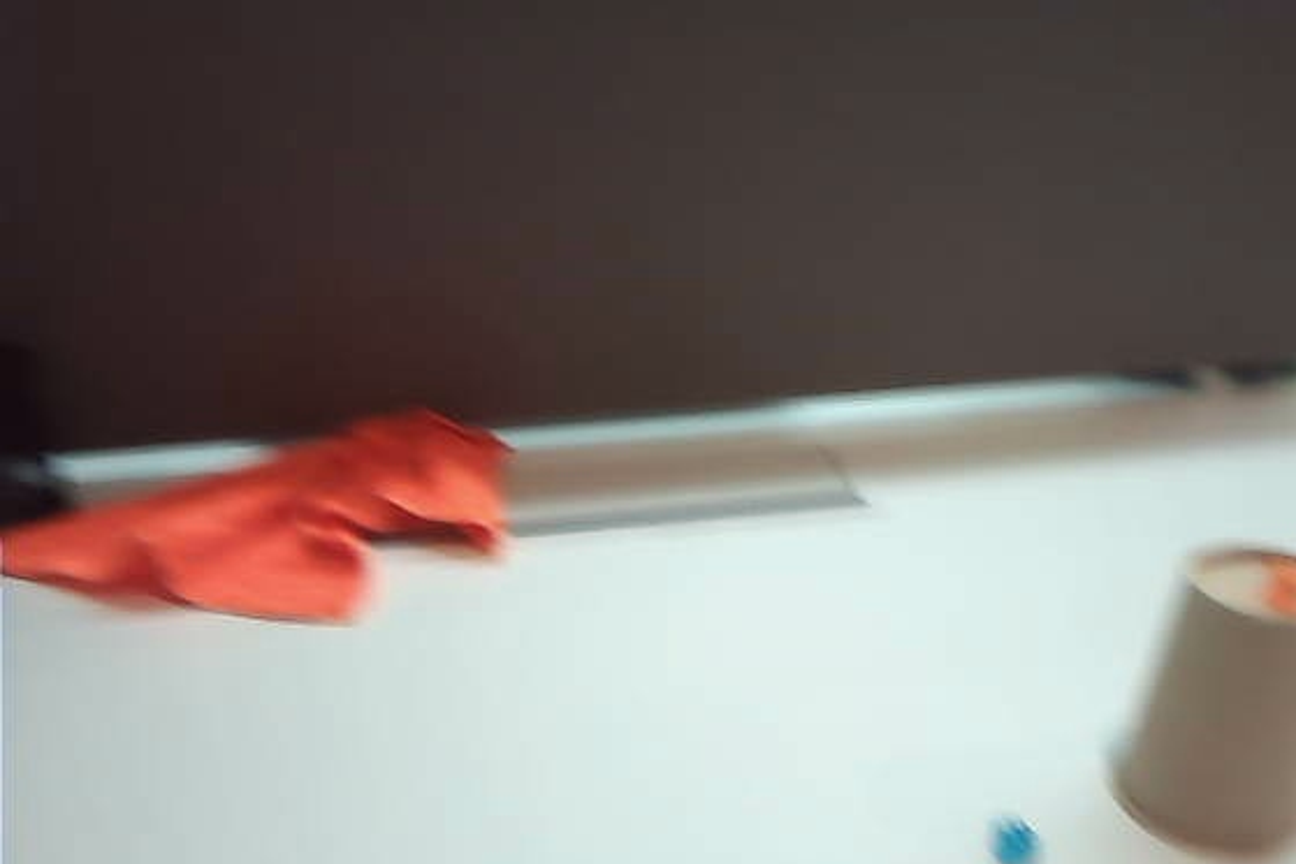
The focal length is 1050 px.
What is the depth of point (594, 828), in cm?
38.4
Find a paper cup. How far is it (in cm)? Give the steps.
Pixel: (1213, 774)
Edges: (1202, 843), (1261, 550)
Span in pixels = √((1261 - 1202)² + (843 - 550)²) = 299 px
Actual span ≈ 10.5 cm
Distance = focal length × actual span / span in pixels = 1050 × 10.5 / 299 = 36.9 cm
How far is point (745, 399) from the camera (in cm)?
72.2
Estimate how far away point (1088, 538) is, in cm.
59.1
